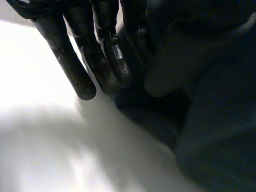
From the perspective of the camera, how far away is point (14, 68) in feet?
0.834

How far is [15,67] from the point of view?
0.258 meters

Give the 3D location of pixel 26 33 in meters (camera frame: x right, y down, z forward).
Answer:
(-0.314, -0.195, 0.478)

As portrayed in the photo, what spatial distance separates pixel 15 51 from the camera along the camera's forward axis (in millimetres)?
319

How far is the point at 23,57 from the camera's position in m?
0.306

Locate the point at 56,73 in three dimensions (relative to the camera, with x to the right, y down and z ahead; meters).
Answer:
(-0.132, -0.044, 0.290)

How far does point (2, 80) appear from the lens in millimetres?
215

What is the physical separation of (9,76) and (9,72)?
0.015 meters

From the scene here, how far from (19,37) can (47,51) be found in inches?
4.19

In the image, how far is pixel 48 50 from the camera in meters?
0.396

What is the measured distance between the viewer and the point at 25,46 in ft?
1.198

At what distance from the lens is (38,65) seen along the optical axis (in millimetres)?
293

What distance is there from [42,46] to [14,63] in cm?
15.4

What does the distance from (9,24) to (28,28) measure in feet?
0.179
